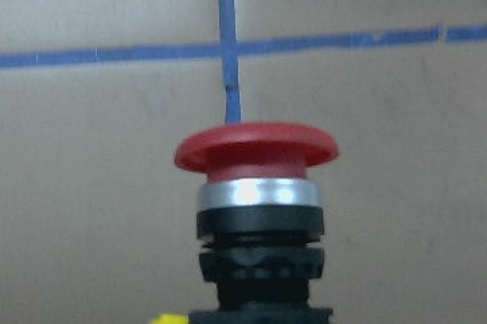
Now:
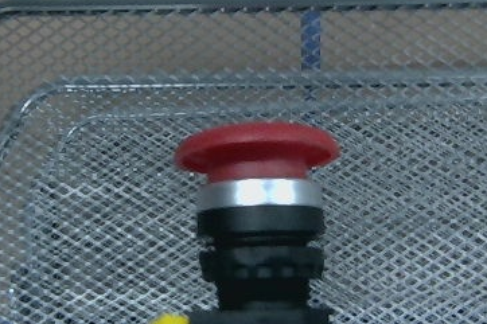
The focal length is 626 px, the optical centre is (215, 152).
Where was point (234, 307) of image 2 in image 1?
on the gripper
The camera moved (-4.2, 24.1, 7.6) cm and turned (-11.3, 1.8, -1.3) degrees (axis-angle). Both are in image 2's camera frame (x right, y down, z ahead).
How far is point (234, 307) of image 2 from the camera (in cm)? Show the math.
Same point in image 1: it moves with the camera, so can't triangulate
Estimated depth ≈ 15.5 cm
